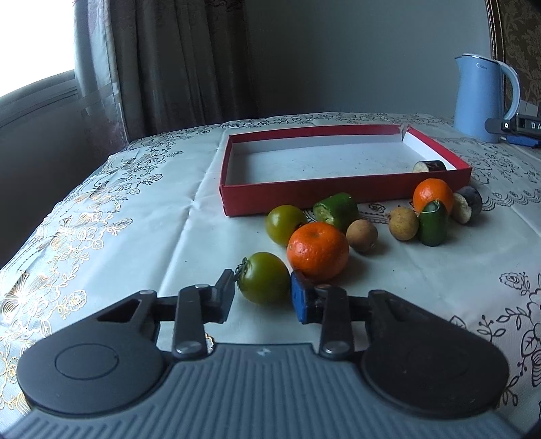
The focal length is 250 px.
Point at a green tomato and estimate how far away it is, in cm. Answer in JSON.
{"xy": [264, 278], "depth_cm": 14.4}
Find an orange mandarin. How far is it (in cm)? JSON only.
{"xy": [318, 252], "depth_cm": 16.2}
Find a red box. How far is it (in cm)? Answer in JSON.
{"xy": [304, 199], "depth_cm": 24.1}
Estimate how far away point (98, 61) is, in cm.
51.6
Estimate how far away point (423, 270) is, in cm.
16.3
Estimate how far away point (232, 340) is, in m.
0.137
